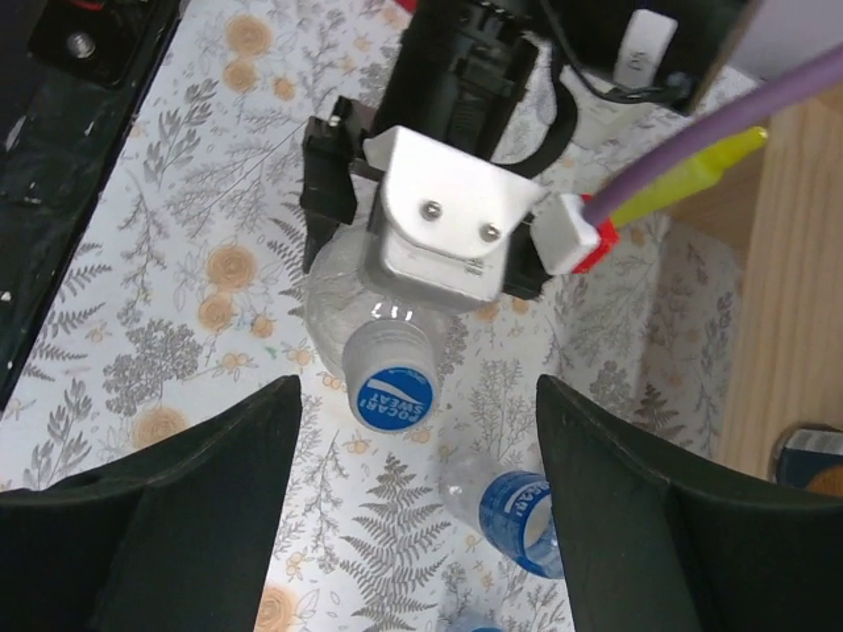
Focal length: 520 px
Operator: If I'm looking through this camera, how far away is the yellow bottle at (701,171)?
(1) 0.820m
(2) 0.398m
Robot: 2
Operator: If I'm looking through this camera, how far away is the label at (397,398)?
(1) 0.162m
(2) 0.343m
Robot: 1
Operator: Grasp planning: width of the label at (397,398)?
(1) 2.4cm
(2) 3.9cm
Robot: 1
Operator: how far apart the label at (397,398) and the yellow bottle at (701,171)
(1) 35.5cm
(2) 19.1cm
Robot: 1
